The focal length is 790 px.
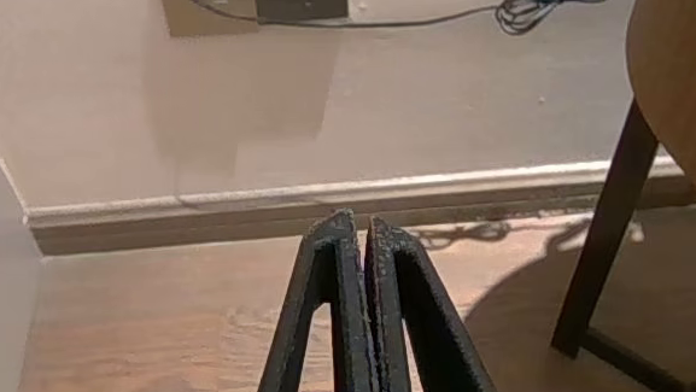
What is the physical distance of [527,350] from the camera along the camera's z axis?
80.3 centimetres

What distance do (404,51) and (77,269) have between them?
0.434 m

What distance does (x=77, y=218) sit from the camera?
86.0cm

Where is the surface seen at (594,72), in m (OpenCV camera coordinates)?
(0.242, -0.120, 0.806)

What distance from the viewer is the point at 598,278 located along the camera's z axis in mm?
708

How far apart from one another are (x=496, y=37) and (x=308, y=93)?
0.186 meters

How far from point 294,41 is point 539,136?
0.955 feet

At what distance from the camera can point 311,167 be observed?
0.859 meters

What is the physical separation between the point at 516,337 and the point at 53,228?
51.9 cm

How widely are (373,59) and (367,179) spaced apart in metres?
0.159

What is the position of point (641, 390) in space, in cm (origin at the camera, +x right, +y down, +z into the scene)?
(28.4, 18.9, 76.7)

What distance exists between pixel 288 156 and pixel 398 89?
138mm

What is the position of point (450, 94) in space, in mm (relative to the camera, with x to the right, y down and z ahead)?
(101, -100, 807)

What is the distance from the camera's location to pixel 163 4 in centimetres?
69.4

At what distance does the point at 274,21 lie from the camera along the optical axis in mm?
720

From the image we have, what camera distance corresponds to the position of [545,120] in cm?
84.5

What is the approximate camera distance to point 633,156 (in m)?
0.614

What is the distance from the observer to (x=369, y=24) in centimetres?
73.8
